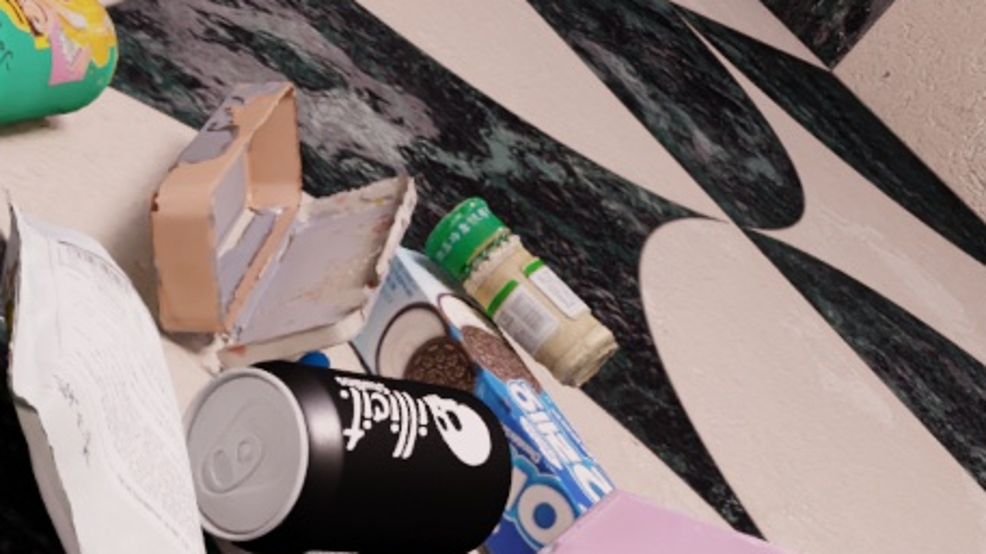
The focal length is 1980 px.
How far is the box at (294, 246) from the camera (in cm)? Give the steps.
Edge pixels: (388, 176), (240, 366)
Actual size ≈ 12.0 cm
Size in pixels = √((388 - 240)² + (366 - 176)²) = 241 px
Depth = focal length × actual size / size in pixels = 1980 × 12.0 / 241 = 98.6 cm
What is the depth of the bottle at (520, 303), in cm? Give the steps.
Edge pixels: (443, 216), (597, 372)
Actual size ≈ 11.4 cm
Size in pixels = √((597 - 443)² + (372 - 216)²) = 219 px
Depth = focal length × actual size / size in pixels = 1980 × 11.4 / 219 = 103.1 cm
